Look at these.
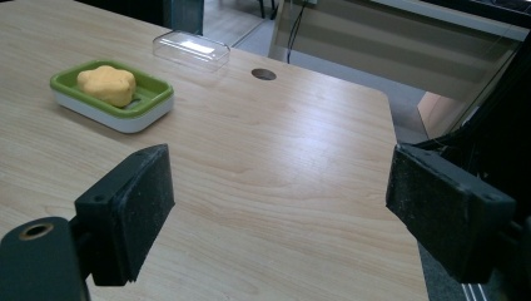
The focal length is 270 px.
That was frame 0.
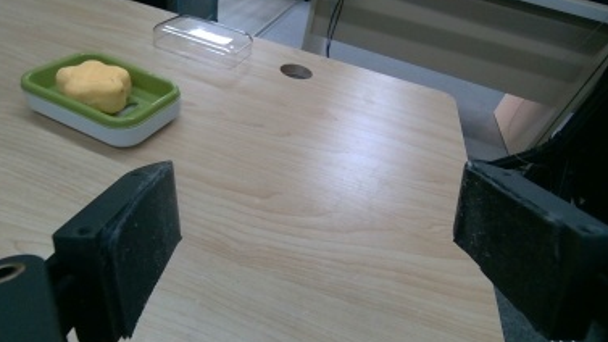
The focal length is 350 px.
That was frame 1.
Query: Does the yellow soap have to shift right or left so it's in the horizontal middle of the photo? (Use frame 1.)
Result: Right
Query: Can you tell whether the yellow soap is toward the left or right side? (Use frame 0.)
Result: Left
